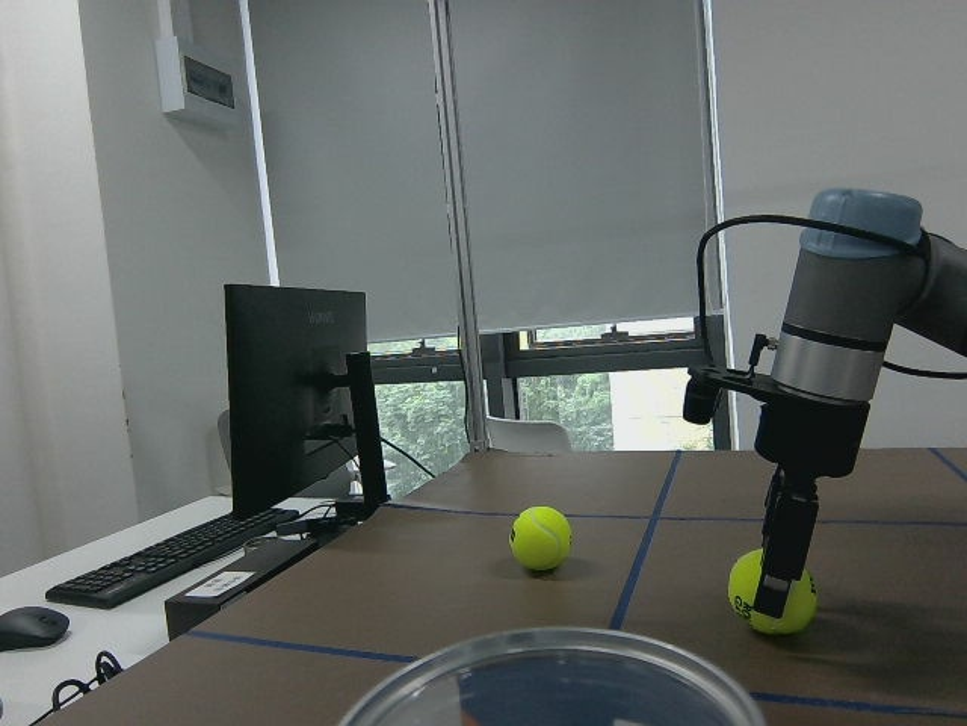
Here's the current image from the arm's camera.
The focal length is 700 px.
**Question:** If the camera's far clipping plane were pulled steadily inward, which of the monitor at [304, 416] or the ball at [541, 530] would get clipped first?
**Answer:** The monitor

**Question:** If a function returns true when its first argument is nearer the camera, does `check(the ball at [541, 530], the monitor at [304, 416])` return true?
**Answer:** Yes

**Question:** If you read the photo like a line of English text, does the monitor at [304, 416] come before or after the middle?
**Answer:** Before

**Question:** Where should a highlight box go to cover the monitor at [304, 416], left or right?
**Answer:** Left

